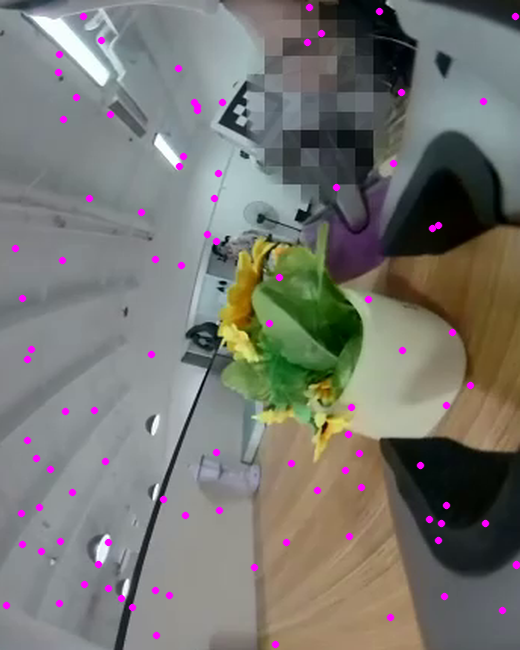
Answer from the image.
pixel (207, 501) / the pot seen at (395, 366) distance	0.603m
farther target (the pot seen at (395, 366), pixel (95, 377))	Pixel (95, 377)
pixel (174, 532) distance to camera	0.378m
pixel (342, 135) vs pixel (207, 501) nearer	Pixel (342, 135)
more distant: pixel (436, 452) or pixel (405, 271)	Pixel (405, 271)
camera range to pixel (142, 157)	3.544m
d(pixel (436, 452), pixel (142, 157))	5.239m
